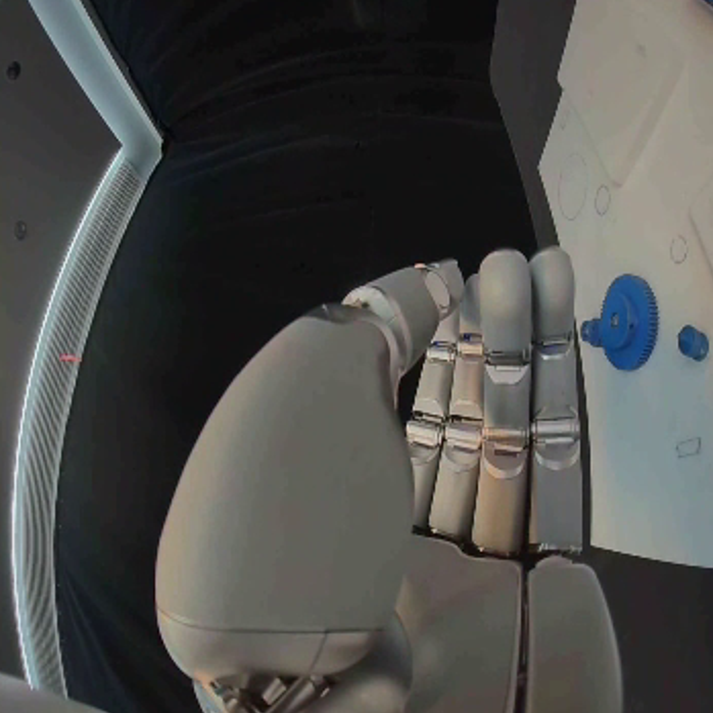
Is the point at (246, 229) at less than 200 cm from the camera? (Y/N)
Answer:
Y.
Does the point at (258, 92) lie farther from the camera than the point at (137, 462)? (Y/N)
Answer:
Y.
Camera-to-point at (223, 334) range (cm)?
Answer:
80.9 cm.
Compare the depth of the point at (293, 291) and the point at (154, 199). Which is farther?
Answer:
The point at (154, 199).
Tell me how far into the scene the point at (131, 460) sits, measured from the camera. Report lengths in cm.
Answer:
87.5 cm.
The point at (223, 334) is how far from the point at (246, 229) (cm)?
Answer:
31.1 cm.
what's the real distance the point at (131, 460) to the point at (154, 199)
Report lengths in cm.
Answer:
125.8 cm.
